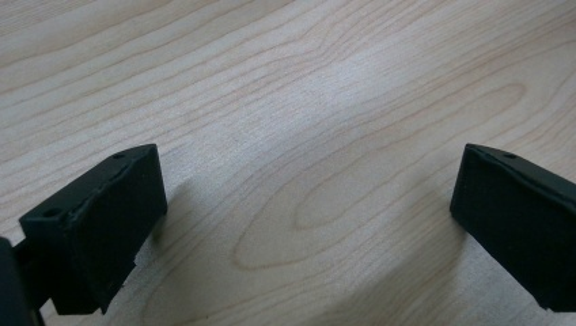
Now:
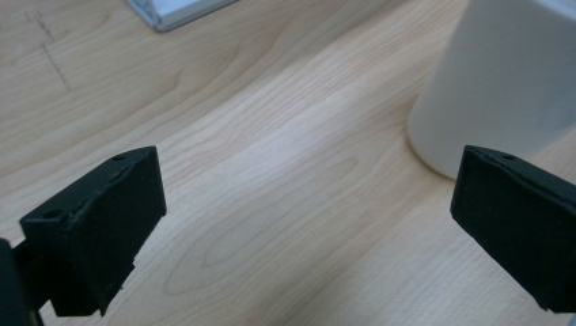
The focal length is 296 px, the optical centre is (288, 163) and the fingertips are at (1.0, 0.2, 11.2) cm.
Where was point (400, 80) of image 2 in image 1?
out of view
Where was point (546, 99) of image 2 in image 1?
out of view
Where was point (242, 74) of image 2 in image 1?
out of view
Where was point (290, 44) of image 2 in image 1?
out of view
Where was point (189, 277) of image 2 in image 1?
[272, 244]
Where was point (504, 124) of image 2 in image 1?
out of view
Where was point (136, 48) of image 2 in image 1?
out of view
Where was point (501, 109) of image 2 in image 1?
out of view
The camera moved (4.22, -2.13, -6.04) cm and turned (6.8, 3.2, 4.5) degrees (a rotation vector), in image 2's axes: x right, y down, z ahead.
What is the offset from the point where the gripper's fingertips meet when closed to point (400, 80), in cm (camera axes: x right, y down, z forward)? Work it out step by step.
Same point in image 1: out of view, so can't triangulate
Estimated depth: about 21.8 cm
Right of the camera = (x - centre x) * depth / focal length = (400 - 288) * 21.8 / 296 = 8.2 cm
Down from the camera = (y - centre y) * depth / focal length = (80 - 163) * 21.8 / 296 = -6.1 cm
From the fingertips = (right, down, depth) - fingertips = (8.2, -6.1, 21.8) - (1.0, 0.2, 11.2) = (7.2, -6.3, 10.6) cm
Would closing now pinch that exact spot? no
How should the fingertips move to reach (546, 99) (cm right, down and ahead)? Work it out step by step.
Same point in image 1: out of view, so can't triangulate
Estimated depth: about 11.7 cm
Right of the camera = (x - centre x) * depth / focal length = (546 - 288) * 11.7 / 296 = 10.2 cm
Down from the camera = (y - centre y) * depth / focal length = (99 - 163) * 11.7 / 296 = -2.5 cm
From the fingertips = (right, down, depth) - fingertips = (10.2, -2.5, 11.7) - (1.0, 0.2, 11.2) = (9.2, -2.7, 0.5) cm
Would closing now pinch that exact spot? no
